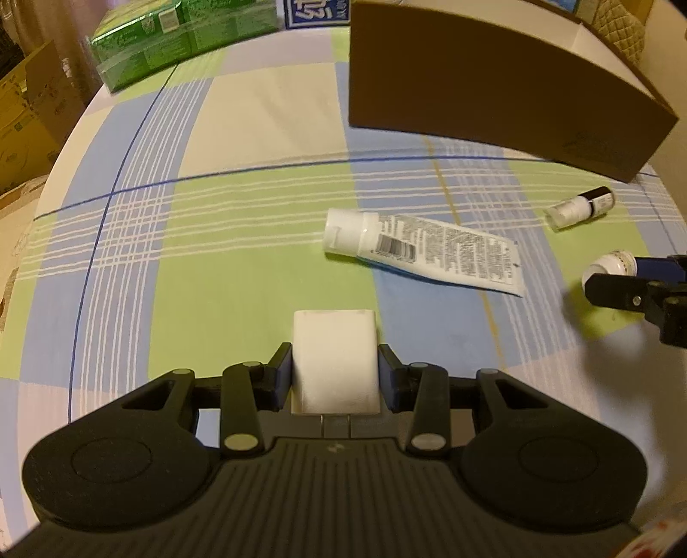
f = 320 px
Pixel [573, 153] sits 24.1 cm from the camera.
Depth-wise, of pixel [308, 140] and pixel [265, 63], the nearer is pixel [308, 140].
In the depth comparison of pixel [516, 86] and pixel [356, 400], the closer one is pixel [356, 400].
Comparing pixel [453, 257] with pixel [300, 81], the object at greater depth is pixel [300, 81].
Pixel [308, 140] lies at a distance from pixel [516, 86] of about 18.4 cm.
